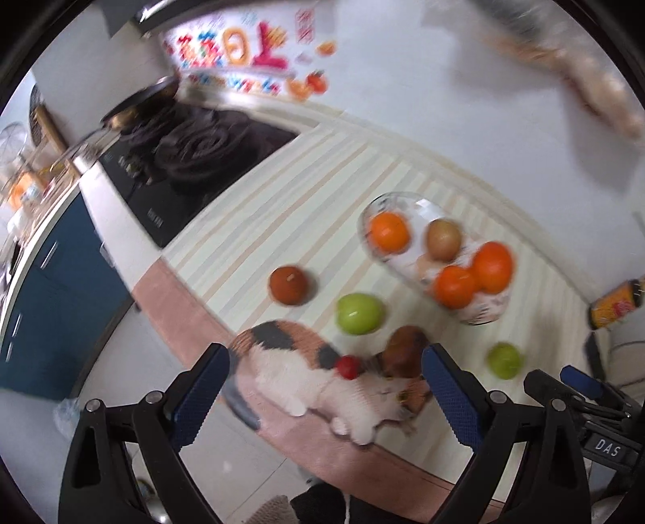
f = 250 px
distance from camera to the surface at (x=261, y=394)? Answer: The camera is 11.5 inches from the surface at (x=261, y=394).
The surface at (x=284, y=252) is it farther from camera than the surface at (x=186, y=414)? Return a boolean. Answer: true
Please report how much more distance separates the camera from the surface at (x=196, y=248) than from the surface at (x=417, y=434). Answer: Depth difference is 4.7 inches.
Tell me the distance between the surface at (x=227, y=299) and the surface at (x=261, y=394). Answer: About 5.8 inches apart.
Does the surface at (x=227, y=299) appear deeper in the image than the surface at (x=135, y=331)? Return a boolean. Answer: false
